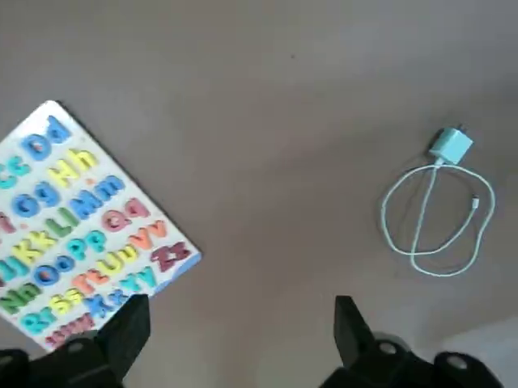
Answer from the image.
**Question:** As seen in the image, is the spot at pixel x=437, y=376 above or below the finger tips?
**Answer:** Below

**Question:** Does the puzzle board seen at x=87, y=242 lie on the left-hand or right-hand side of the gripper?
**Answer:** Left

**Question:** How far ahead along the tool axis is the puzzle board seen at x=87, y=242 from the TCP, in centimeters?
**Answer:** 30.0 cm

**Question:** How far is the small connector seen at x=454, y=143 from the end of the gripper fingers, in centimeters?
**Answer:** 44.7 cm

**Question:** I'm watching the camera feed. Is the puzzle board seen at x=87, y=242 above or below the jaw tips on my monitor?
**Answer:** Above

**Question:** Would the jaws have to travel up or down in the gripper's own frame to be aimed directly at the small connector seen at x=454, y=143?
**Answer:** Up

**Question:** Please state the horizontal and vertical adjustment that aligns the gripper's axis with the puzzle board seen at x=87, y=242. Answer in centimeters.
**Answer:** 25.5 cm to the left / 5.4 cm down

